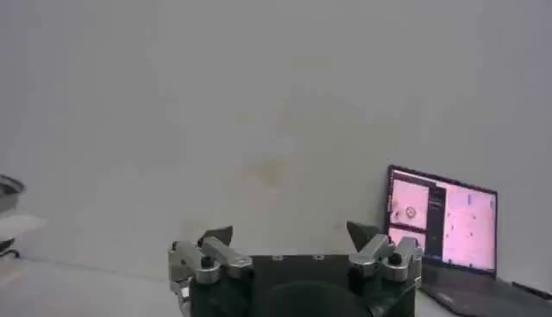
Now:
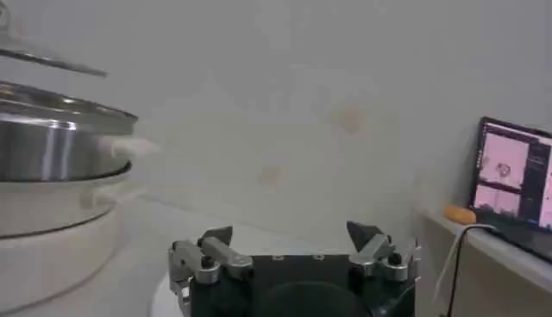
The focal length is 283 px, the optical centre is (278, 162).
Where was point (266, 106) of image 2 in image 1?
[187, 160]
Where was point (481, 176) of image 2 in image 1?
[392, 219]
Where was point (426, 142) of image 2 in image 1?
[342, 189]
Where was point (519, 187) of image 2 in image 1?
[424, 227]
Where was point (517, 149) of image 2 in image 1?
[420, 193]
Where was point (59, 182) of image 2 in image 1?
out of view
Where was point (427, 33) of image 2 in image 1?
[336, 91]
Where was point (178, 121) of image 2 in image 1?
[93, 177]
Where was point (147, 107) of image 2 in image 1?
[57, 162]
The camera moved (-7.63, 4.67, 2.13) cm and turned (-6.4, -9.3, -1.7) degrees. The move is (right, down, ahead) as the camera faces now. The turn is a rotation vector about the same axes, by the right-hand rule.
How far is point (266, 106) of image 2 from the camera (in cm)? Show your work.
In image 1: (187, 160)
Lens distortion: small
Without the rotation = (187, 160) rotated by (6.4, 9.3, 1.7) degrees = (236, 127)
Shift in x = 236 − 266 = -30 px
Pixels from centre = 236 − 278 = -42 px
Depth = (focal length × move right − pixels from centre × move ahead) / shift = (283 × (-7.63) − (-42) × 2.13) / (-30) = (-2159.29 − (-89.46)) / (-30) = -2069.83 / (-30) = 69.0 cm
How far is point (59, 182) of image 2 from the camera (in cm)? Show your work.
In image 1: out of view, so can't triangulate
Estimated depth ≈ 28.5 cm
